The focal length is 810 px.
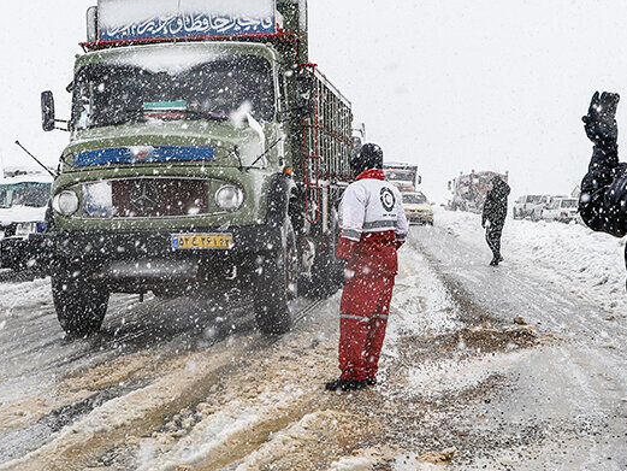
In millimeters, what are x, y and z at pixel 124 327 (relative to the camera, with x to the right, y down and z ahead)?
(-2190, 1078, 9770)

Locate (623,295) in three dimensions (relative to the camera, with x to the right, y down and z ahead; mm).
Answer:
(4800, 925, 12065)

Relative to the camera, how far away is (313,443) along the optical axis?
4.96m

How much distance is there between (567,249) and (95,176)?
597 inches

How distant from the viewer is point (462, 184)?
63029 mm

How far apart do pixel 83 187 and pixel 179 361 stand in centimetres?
225

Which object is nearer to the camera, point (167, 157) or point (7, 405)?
point (7, 405)

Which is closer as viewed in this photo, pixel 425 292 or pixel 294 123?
pixel 294 123

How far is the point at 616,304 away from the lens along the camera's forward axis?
1141 cm

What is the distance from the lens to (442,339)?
28.4 ft

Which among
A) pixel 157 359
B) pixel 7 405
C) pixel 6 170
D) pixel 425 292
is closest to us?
pixel 7 405

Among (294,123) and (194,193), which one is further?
(294,123)

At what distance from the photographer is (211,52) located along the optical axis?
9405 millimetres

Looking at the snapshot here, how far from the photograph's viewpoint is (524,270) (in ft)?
55.9

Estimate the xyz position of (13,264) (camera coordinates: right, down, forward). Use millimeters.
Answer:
(-5592, 551, 15919)

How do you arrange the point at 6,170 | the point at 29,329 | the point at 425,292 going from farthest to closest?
the point at 6,170 > the point at 425,292 > the point at 29,329

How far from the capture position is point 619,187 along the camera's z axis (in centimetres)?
300

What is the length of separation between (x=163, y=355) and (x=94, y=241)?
1.45m

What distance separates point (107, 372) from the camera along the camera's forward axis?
713cm

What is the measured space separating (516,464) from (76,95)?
697 cm

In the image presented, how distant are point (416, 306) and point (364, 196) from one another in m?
4.74

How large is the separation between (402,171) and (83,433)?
3674 cm

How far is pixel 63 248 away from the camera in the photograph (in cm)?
858
